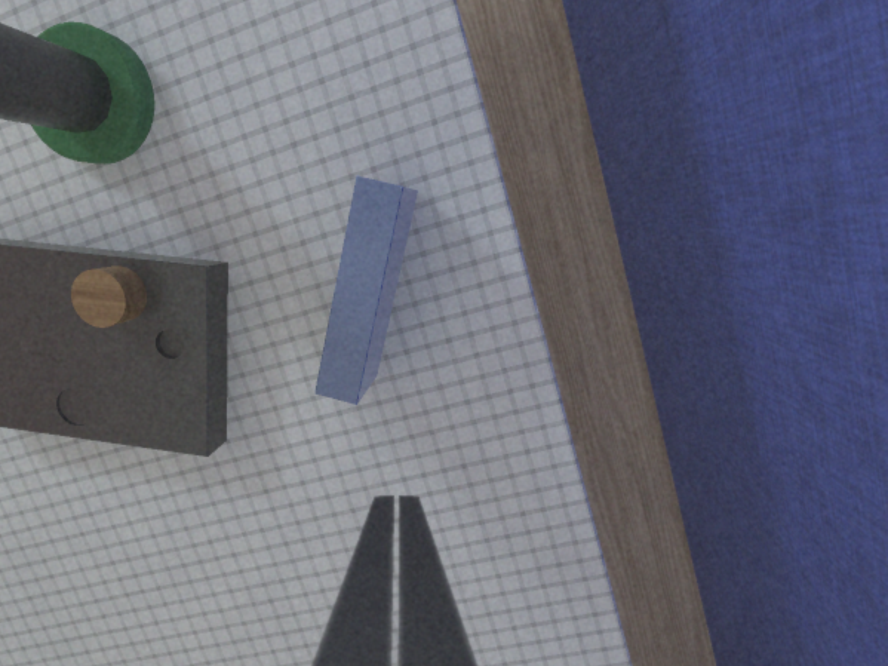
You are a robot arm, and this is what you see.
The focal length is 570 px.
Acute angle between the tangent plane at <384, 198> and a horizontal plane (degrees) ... 0°
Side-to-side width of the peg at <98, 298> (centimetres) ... 3.9 cm
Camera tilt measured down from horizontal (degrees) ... 77°
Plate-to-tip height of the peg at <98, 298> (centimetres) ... 2.5 cm
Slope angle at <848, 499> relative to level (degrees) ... 90°
